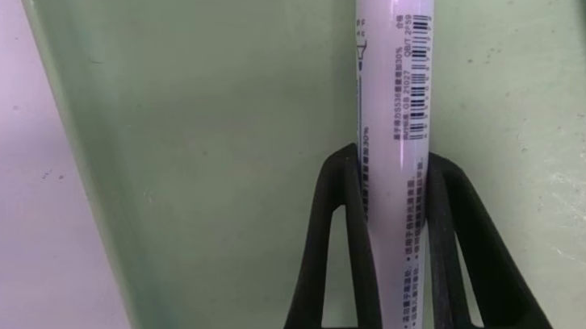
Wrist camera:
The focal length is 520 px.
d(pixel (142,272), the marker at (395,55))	8.6 cm
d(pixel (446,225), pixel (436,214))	0.6 cm
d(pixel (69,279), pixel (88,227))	1.7 cm
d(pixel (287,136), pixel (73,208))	6.0 cm
